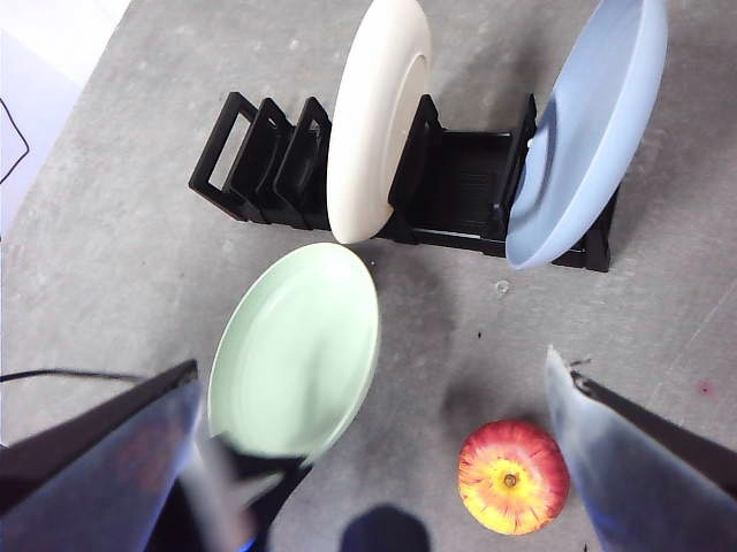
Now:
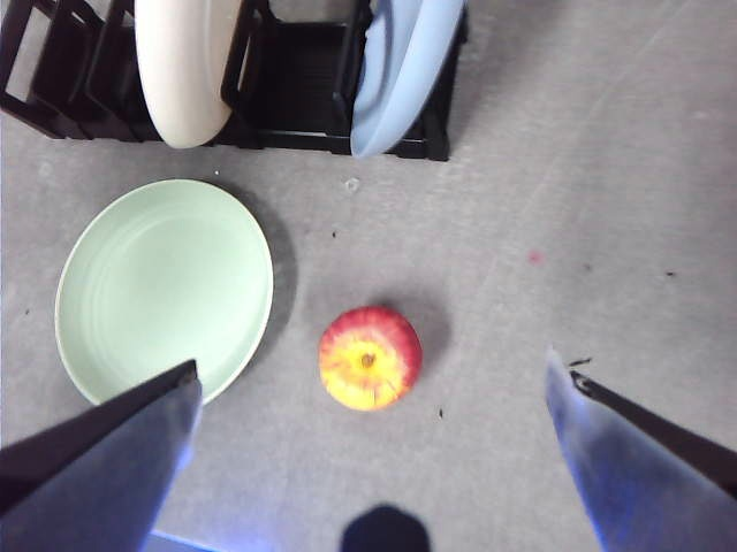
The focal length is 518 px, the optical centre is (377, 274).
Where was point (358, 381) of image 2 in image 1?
[499, 503]
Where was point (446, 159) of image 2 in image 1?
[605, 270]
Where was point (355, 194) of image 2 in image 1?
[504, 297]
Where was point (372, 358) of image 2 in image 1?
[515, 479]
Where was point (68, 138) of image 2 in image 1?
[250, 221]
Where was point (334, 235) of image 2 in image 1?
[479, 335]
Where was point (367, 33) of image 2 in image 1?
[530, 144]
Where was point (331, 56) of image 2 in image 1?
[490, 162]
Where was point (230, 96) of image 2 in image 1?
[395, 199]
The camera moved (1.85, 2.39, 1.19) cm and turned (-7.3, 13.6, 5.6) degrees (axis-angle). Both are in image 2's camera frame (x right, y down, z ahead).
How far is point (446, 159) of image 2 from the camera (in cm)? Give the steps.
Same point in image 1: (605, 270)
Lens distortion: small
Without the rotation = (605, 270) rotated by (7.3, -13.6, -5.6) degrees = (467, 191)
Disparity in y = 191 - 159 = 32 px
Pixels from centre = 191 - 274 = -83 px
Depth = (focal length * move down - pixels from centre * move ahead) / disparity = (518 * 2.39 - (-83) * 1.19) / 32 = (1238.02 - (-98.77)) / 32 = 1336.79 / 32 = 41.8 cm
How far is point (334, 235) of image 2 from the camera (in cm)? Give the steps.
Same point in image 1: (479, 335)
Lens distortion: small
Without the rotation = (479, 335) rotated by (7.3, -13.6, -5.6) degrees = (357, 264)
Disparity in y = 264 - 235 = 29 px
Pixels from centre = 264 - 274 = -10 px
Depth = (focal length * move down - pixels from centre * move ahead) / disparity = (518 * 2.39 - (-10) * 1.19) / 29 = (1238.02 - (-11.9)) / 29 = 1249.92 / 29 = 43.1 cm
